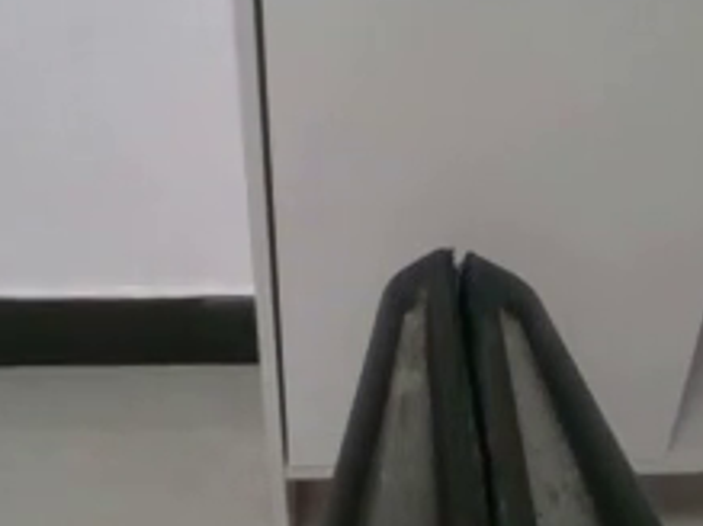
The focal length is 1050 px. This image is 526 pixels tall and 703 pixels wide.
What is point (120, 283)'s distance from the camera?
0.969 metres

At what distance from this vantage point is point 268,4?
0.521m

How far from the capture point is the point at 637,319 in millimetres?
647

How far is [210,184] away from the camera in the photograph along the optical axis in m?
0.915

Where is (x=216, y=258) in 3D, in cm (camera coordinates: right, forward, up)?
(-12.5, 95.8, 0.3)

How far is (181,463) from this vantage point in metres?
0.913

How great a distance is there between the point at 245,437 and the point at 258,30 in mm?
498

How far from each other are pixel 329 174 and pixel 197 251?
0.398m

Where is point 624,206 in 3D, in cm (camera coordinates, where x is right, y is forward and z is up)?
(15.5, 59.7, 3.1)

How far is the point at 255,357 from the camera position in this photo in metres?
0.999

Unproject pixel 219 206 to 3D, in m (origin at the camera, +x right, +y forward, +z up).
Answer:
(-0.118, 0.927, 0.048)

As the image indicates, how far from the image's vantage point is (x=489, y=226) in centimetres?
60.0

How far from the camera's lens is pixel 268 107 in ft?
1.807

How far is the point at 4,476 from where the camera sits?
2.963ft

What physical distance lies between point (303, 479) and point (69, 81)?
0.386m

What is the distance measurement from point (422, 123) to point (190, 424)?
0.480 meters
